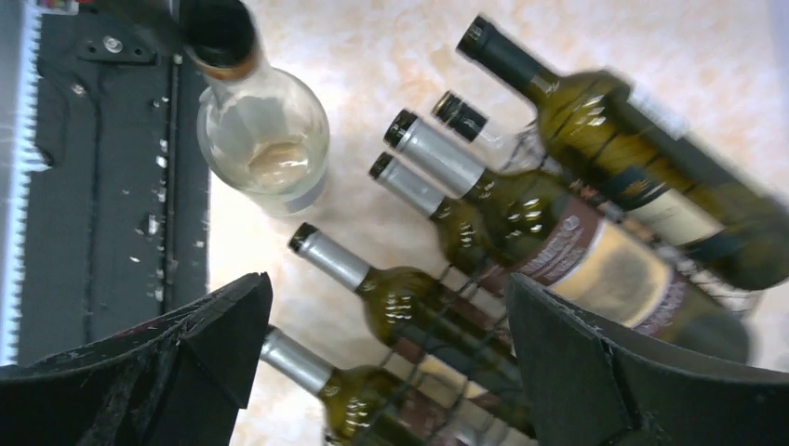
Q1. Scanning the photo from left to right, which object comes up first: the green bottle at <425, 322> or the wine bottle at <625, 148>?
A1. the green bottle

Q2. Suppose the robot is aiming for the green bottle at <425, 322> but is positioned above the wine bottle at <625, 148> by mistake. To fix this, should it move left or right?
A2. left

